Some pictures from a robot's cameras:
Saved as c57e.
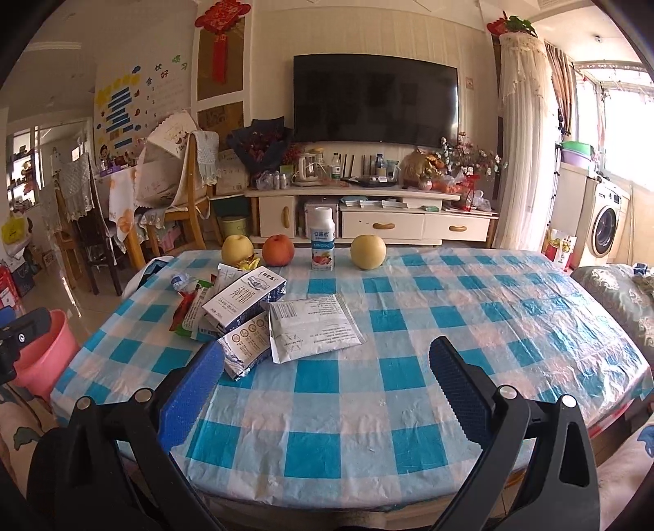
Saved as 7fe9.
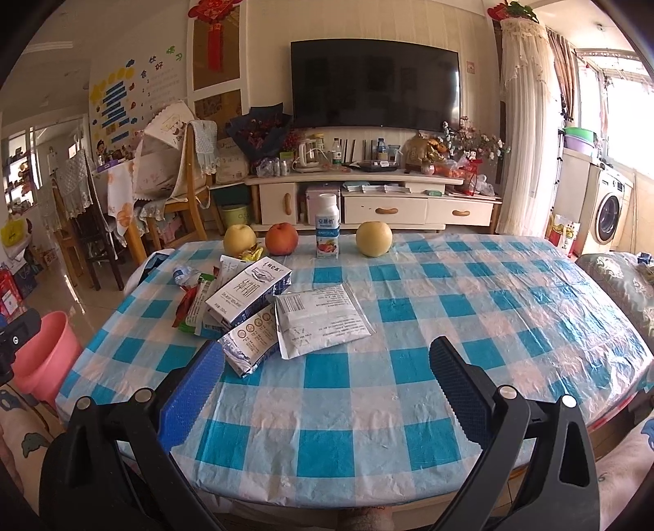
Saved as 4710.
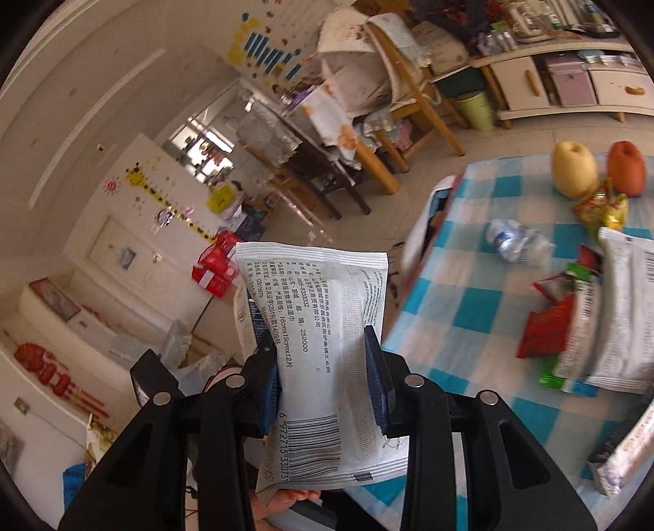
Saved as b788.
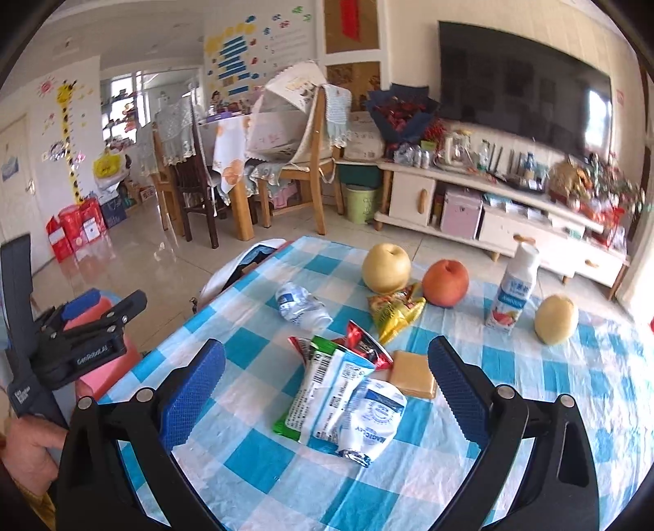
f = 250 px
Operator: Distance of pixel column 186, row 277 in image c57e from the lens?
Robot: roughly 50.3 centimetres
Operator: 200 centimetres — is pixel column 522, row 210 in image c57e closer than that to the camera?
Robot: yes
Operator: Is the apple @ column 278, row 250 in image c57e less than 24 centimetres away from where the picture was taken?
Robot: no
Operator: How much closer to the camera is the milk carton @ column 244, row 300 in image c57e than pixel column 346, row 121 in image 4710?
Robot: 85.0 centimetres
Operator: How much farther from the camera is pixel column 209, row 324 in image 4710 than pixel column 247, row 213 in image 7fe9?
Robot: 96.8 centimetres
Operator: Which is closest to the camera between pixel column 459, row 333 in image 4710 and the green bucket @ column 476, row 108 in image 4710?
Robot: pixel column 459, row 333 in image 4710
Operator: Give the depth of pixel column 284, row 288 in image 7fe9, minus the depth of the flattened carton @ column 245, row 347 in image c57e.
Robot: 7.5 centimetres
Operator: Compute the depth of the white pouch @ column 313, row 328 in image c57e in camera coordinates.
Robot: roughly 33.5 centimetres
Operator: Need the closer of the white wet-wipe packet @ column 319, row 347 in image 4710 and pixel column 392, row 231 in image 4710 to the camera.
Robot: the white wet-wipe packet @ column 319, row 347 in image 4710
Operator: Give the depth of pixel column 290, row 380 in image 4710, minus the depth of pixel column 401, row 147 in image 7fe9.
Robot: -153.6 centimetres
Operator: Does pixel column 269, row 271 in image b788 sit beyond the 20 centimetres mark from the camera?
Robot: yes
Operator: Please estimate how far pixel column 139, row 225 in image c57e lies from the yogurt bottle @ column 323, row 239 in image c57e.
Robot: roughly 153.6 centimetres
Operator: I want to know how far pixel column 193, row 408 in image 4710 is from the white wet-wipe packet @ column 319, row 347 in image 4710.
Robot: roughly 5.8 centimetres
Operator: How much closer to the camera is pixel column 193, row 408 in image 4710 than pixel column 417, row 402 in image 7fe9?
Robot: 18.3 centimetres
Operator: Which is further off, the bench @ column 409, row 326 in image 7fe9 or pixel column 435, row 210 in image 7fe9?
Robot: pixel column 435, row 210 in image 7fe9
